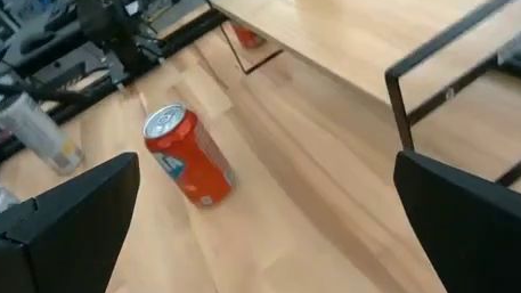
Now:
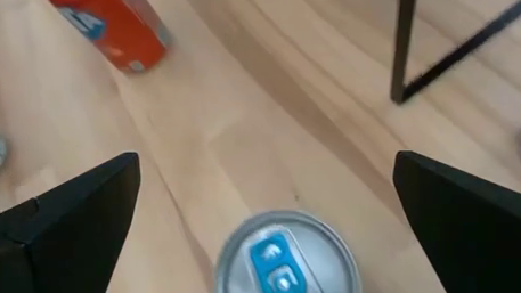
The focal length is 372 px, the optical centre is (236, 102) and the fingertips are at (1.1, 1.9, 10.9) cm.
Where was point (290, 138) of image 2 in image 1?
[335, 270]
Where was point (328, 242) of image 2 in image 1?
out of view
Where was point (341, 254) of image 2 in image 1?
out of view
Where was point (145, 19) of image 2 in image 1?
[216, 162]
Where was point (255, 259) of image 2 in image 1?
out of view
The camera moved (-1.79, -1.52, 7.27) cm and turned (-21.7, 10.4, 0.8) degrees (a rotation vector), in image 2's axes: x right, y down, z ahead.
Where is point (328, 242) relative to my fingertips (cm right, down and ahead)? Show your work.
In image 1: out of view, so can't triangulate
Depth ≈ 12.9 cm
Right of the camera = (x - centre x) × depth / focal length = (328 - 236) × 12.9 / 372 = 3.2 cm
Down from the camera = (y - centre y) × depth / focal length = (242 - 102) × 12.9 / 372 = 4.9 cm
From the fingertips = (right, down, depth) - fingertips = (3.2, 4.9, 12.9) - (1.1, 1.9, 10.9) = (2.1, 3.0, 2.0) cm
If I closed now, would that point be between the fingertips? no
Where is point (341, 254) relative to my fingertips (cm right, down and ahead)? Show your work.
In image 1: out of view, so can't triangulate
Depth ≈ 12.7 cm
Right of the camera = (x - centre x) × depth / focal length = (341 - 236) × 12.7 / 372 = 3.6 cm
Down from the camera = (y - centre y) × depth / focal length = (254 - 102) × 12.7 / 372 = 5.2 cm
From the fingertips = (right, down, depth) - fingertips = (3.6, 5.2, 12.7) - (1.1, 1.9, 10.9) = (2.5, 3.3, 1.8) cm
If I closed now, would that point be between the fingertips? no
